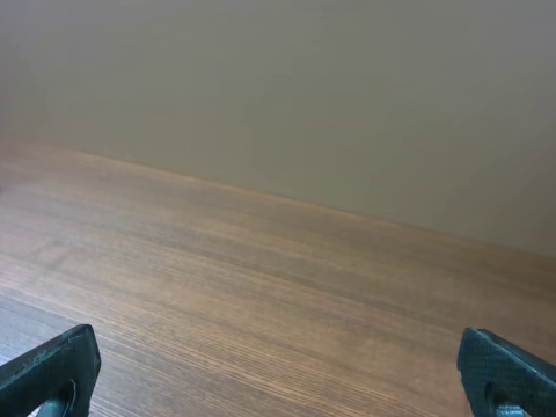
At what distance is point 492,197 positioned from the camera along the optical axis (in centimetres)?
54.1

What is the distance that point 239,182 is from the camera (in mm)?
677

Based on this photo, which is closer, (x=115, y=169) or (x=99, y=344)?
(x=99, y=344)

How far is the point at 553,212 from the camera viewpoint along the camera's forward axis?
521 millimetres

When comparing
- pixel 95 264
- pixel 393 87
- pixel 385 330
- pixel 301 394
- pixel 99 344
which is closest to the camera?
pixel 301 394

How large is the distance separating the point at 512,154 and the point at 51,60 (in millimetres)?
804

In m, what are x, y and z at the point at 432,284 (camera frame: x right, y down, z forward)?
(0.190, 0.093, 0.457)

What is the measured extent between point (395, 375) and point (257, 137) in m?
0.426

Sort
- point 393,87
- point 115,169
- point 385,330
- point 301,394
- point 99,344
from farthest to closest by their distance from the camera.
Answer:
point 115,169 → point 393,87 → point 385,330 → point 99,344 → point 301,394

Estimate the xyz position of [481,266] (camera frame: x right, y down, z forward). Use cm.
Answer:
(27.8, 8.0, 50.4)

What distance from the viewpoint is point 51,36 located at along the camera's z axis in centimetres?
68.7

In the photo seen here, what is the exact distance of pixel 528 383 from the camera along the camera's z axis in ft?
0.228

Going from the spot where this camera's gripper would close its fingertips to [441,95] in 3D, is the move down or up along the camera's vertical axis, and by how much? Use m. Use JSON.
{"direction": "up", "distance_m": 0.190}

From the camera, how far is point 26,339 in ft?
1.074

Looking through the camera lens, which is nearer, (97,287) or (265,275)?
(97,287)

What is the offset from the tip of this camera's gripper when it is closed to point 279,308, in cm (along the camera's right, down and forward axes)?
(0.0, 7.0, 29.8)

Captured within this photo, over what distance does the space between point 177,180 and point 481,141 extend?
1.634 ft

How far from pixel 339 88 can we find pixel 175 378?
0.437 m

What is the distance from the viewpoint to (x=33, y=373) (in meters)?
0.071

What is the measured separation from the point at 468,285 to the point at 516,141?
21.1cm

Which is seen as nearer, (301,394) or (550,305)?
(301,394)

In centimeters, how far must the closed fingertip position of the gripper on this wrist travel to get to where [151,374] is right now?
25.6

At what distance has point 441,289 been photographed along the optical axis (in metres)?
0.448

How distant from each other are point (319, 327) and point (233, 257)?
0.492ft

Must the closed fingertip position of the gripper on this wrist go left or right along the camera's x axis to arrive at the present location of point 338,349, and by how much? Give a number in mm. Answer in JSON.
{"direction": "right", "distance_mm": 55}

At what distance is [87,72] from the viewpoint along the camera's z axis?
0.692m

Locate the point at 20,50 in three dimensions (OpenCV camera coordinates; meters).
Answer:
(-0.494, -0.303, 0.724)
